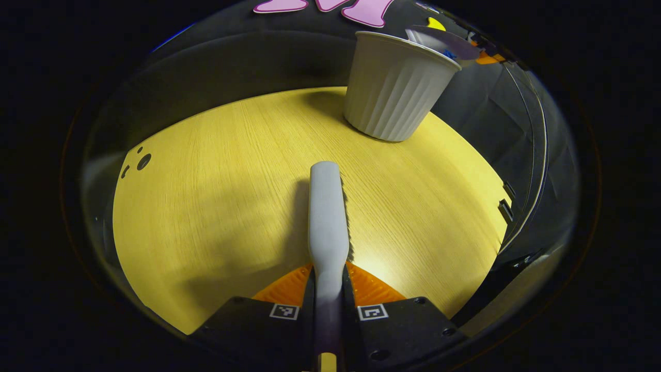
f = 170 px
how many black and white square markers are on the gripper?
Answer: two
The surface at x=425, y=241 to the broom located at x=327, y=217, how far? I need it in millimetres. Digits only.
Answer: 155
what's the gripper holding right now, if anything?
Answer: a brush with a pale handle
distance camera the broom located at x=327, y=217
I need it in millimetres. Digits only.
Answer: 133
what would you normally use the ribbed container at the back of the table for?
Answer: holding trash
